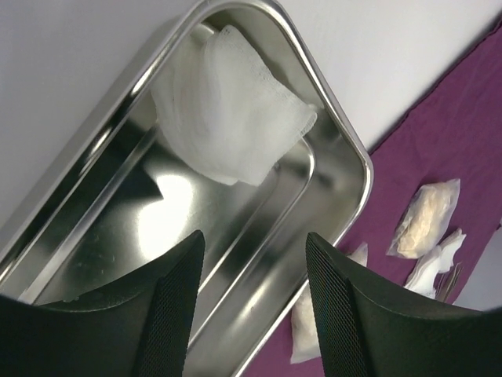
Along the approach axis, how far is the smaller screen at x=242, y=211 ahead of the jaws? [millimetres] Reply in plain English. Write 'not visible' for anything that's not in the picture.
not visible
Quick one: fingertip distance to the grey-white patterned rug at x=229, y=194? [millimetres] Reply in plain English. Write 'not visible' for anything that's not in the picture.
not visible
Is the tray at x=346, y=133 left or right of the gripper, and by how much? [millimetres] Reply in plain English. Write 'not visible' for anything that's not in the picture.
Estimate: 52 mm right.
